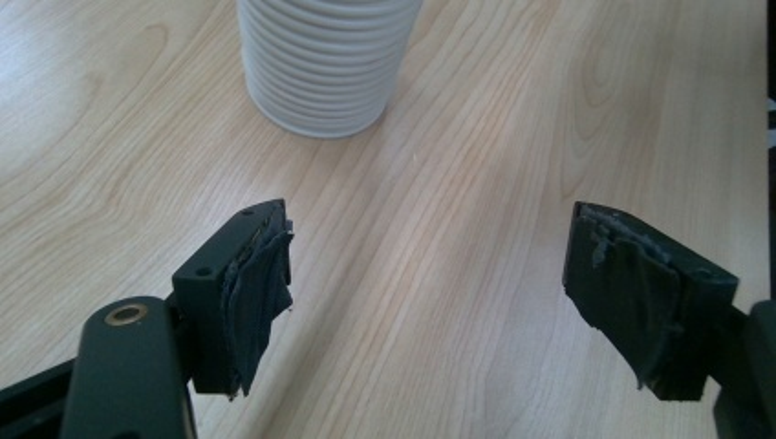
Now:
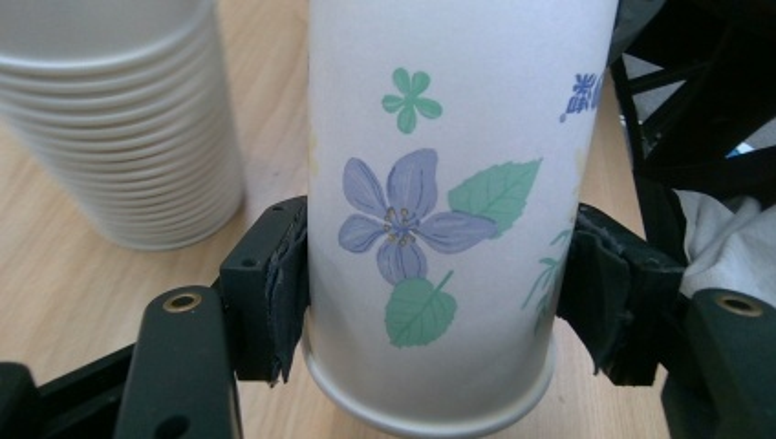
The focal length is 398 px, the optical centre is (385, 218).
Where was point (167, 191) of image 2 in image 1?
[345, 74]
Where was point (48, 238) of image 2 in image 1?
[212, 99]
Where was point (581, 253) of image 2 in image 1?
on the gripper
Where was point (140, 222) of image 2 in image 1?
[305, 100]
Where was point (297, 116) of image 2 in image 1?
[444, 47]
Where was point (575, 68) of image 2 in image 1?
out of view
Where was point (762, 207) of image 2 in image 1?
out of view
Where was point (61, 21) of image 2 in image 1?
out of view
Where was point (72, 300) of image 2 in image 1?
[225, 158]
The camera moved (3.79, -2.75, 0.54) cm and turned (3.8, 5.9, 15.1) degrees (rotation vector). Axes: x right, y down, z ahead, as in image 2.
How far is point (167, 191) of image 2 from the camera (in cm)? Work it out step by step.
Match in image 1: (345, 74)
Lens distortion: small
Corrected for the turn = (345, 74) rotated by (-3.8, -5.9, -15.1) degrees = (272, 121)
Shift in x = 272 - 167 = 105 px
Pixels from centre = 272 - 385 = -113 px
Depth = (focal length · move right - pixels from centre · move ahead) / shift = (398 · 3.79 - (-113) · 0.54) / 105 = (1508.42 - (-61.02)) / 105 = 1569.44 / 105 = 14.9 cm
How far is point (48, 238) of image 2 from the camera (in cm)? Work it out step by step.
Match in image 1: (212, 99)
Lens distortion: small
Corrected for the turn = (212, 99) rotated by (-3.8, -5.9, -15.1) degrees = (141, 178)
Shift in x = 141 - 48 = 93 px
Pixels from centre = 141 - 385 = -244 px
Depth = (focal length · move right - pixels from centre · move ahead) / shift = (398 · 3.79 - (-244) · 0.54) / 93 = (1508.42 - (-131.76)) / 93 = 1640.18 / 93 = 17.6 cm
